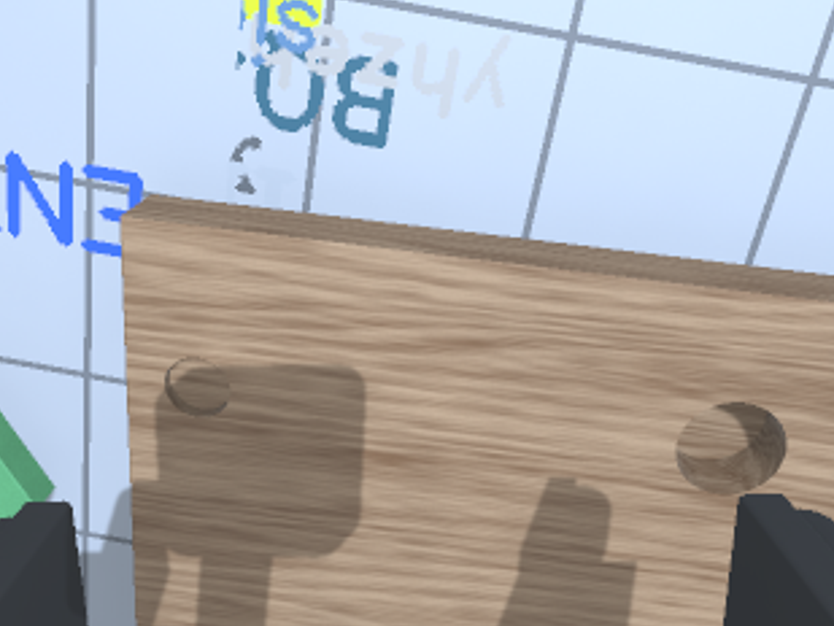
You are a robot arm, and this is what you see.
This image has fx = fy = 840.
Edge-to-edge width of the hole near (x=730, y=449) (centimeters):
2.2 cm
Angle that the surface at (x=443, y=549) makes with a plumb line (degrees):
90 degrees
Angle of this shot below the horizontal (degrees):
67 degrees
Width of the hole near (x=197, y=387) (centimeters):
1.4 cm
